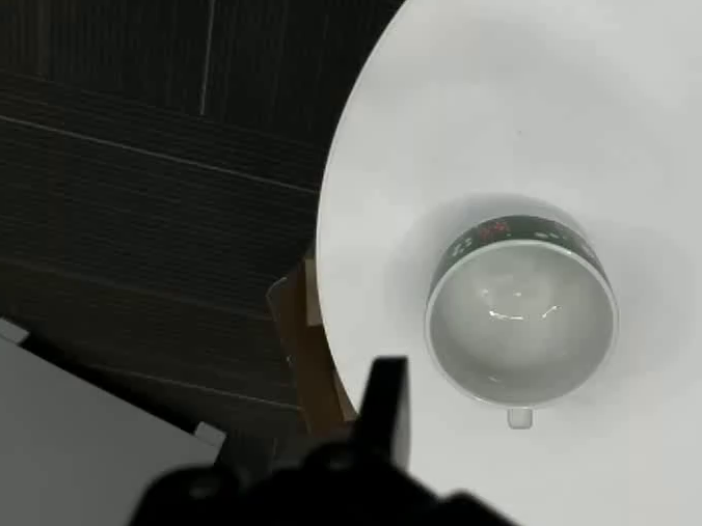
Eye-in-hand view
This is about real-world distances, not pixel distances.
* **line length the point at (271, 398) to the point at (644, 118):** 1.061 meters
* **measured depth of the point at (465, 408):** 0.582 meters
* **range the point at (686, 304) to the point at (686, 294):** 0.008 meters
